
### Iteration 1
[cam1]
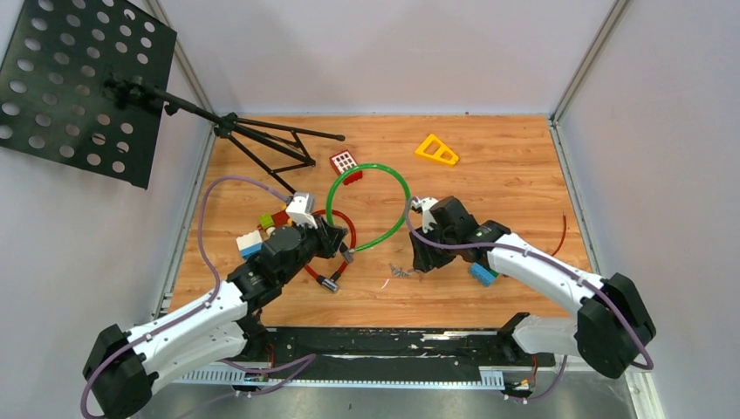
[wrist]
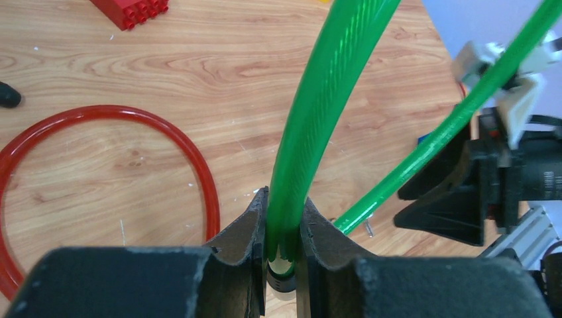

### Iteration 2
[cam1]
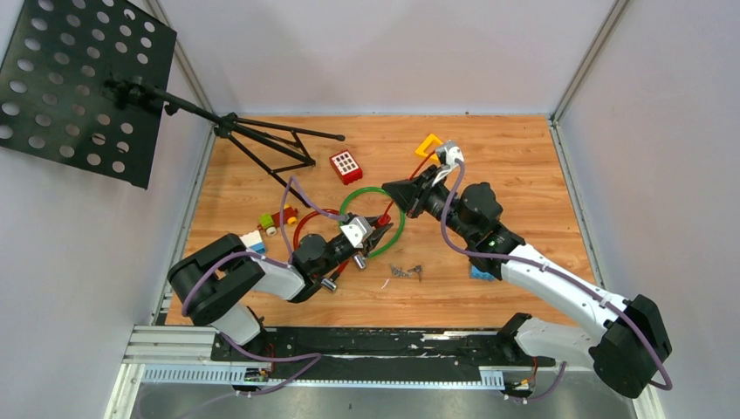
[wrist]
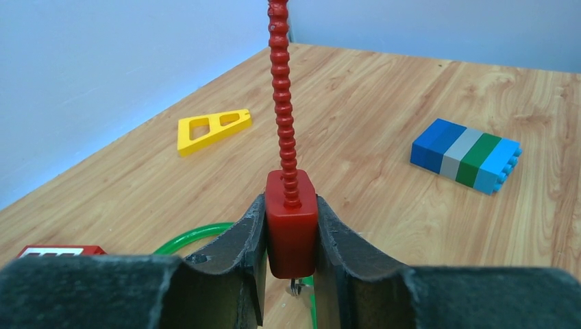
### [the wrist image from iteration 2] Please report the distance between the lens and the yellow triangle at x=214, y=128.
That's 48.5 cm.

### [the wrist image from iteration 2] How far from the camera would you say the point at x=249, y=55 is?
The point at x=249, y=55 sits about 75.2 cm away.

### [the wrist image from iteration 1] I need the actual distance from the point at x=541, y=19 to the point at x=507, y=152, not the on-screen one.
Close to 9.2 cm.

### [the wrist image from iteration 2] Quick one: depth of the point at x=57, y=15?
Somewhere near 44.3 cm.

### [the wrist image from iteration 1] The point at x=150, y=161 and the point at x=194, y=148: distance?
They're about 4.2 cm apart.

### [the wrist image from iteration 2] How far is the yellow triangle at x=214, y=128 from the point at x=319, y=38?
Somewhere around 43.7 cm.

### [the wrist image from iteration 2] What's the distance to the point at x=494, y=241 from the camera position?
That's 28.0 cm.

